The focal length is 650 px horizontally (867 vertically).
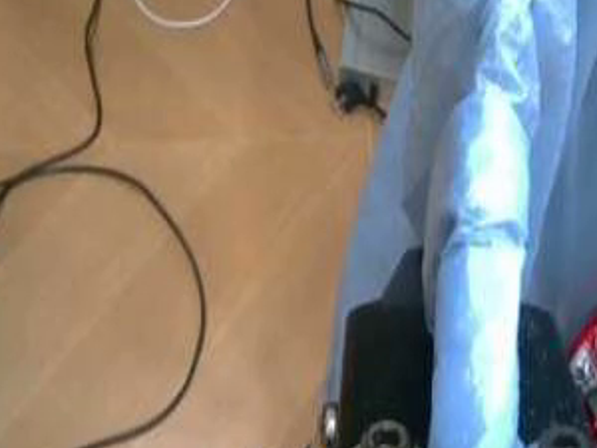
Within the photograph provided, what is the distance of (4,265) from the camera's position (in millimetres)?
963

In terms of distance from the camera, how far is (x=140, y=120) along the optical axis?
105.4 centimetres

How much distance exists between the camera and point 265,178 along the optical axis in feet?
3.378

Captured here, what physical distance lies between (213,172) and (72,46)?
277mm

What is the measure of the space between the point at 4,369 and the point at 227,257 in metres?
0.313

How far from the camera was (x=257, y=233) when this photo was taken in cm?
99.7

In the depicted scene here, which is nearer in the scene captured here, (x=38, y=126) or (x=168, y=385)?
(x=168, y=385)

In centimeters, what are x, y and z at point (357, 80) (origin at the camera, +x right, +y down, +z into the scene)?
(10.1, -17.4, 106.6)

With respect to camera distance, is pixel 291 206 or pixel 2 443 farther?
pixel 291 206

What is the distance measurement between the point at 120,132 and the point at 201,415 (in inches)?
14.17

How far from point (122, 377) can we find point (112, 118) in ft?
1.025

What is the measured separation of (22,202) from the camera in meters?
0.997

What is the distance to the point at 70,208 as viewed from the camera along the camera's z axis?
3.271ft

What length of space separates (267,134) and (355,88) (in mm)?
152

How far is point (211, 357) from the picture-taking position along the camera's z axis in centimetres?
92.9

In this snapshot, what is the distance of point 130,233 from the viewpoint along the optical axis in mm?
988

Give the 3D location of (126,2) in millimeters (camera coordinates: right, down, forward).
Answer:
(-274, -269, 1130)

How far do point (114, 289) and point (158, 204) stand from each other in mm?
117

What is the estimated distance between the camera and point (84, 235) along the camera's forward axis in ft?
3.225

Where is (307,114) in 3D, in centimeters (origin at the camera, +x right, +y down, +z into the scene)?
(2.1, -13.3, 107.3)
